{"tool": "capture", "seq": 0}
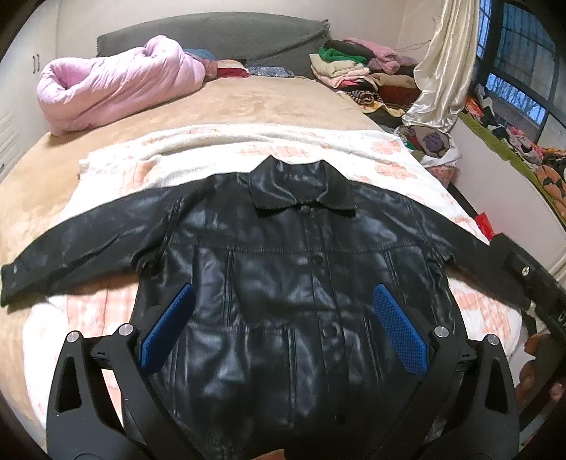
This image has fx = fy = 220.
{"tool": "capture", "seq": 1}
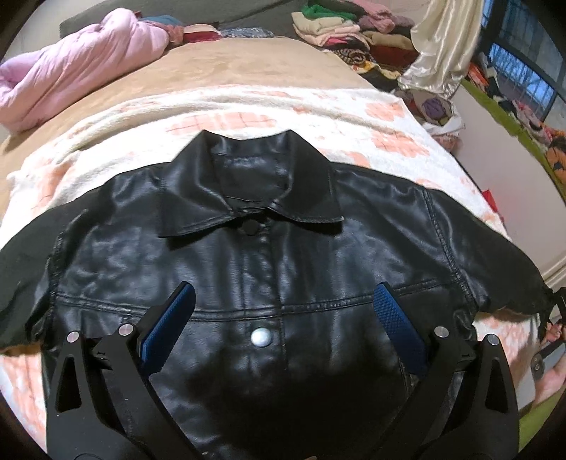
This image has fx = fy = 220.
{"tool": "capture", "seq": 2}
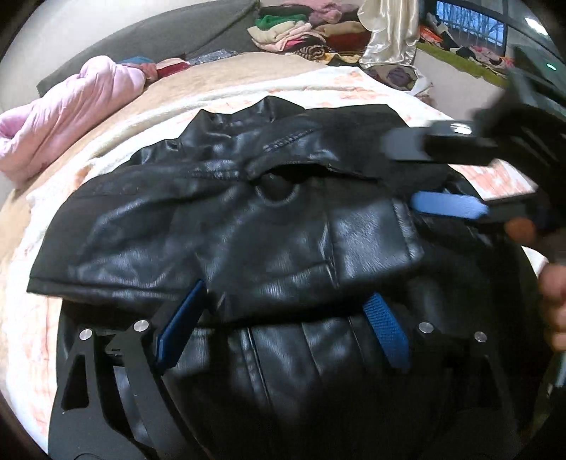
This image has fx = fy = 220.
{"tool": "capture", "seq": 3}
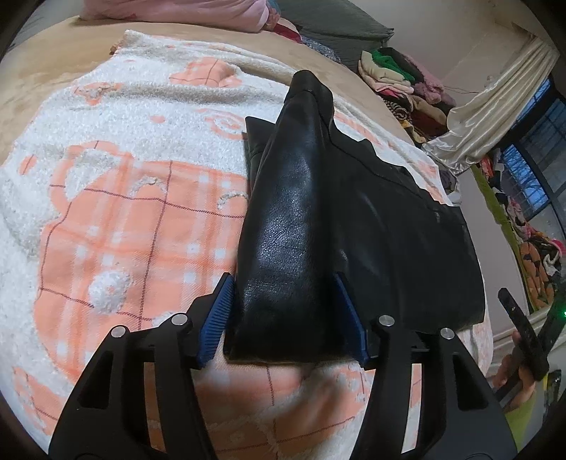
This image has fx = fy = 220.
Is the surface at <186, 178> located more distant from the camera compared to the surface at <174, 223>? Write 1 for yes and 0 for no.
1
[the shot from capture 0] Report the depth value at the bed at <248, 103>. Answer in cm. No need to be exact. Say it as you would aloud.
Eighty centimetres
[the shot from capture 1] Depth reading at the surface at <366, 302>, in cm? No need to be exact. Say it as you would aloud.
Seventeen centimetres
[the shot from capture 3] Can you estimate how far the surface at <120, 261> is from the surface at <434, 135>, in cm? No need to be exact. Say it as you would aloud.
Two hundred fifteen centimetres
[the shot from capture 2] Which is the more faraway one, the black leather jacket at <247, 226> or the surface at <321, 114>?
The surface at <321, 114>
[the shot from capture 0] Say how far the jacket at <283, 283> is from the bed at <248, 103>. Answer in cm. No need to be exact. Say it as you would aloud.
Eighty-one centimetres
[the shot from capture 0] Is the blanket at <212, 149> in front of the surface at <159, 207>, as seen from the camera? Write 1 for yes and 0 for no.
0
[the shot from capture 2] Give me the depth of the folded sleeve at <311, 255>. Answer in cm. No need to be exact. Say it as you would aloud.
Eleven centimetres
